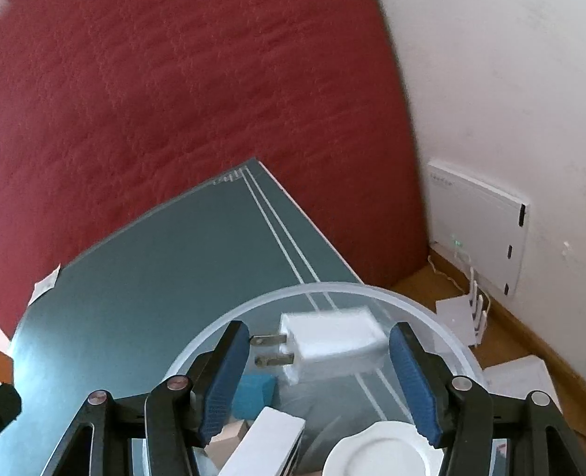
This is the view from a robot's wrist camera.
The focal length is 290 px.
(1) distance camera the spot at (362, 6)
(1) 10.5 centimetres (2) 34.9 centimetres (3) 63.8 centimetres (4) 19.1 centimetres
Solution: 3
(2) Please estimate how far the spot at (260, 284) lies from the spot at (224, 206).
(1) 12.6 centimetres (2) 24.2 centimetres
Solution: 2
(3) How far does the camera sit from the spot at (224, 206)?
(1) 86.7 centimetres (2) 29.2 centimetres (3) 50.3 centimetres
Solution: 3
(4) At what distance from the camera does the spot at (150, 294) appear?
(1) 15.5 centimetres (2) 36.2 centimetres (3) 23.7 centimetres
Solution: 2
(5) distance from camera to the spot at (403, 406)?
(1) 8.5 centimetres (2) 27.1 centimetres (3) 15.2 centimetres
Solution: 3
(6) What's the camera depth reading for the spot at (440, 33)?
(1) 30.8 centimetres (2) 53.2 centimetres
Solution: 2
